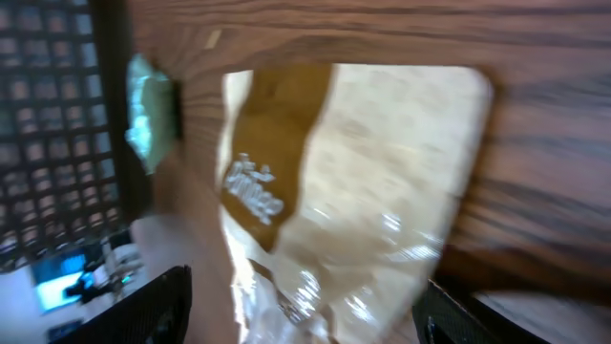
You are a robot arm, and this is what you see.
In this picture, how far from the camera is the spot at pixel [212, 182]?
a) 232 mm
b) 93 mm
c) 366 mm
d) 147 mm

a)

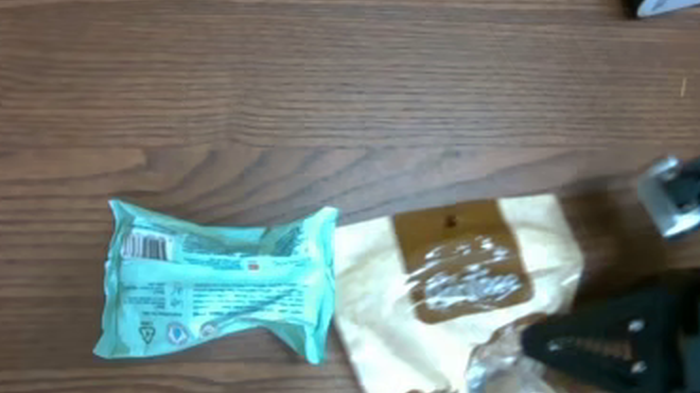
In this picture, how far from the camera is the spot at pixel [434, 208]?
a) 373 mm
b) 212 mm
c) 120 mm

a)

